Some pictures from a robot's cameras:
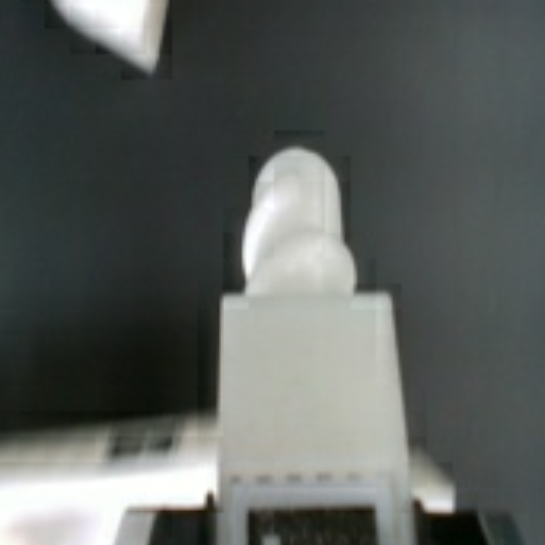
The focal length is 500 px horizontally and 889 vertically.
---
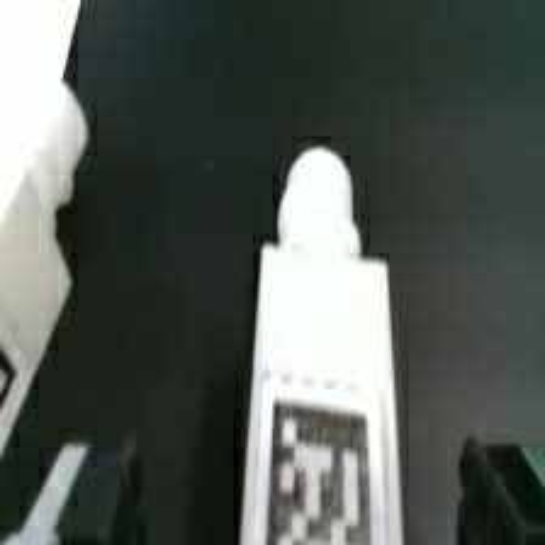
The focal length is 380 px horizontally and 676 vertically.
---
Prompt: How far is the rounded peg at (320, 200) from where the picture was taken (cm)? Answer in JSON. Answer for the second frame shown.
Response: {"result_cm": 10.5}

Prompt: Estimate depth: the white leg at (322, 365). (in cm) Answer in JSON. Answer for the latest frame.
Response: {"result_cm": 8.1}

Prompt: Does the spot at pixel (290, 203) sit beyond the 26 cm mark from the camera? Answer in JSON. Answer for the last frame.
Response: {"result": false}

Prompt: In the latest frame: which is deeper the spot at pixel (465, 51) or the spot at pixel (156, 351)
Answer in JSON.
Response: {"result": "spot at pixel (465, 51)"}

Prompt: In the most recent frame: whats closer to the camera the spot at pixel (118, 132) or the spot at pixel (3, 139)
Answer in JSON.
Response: {"result": "spot at pixel (3, 139)"}

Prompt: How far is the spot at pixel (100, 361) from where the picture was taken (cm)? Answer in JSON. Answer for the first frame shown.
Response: {"result_cm": 18.3}

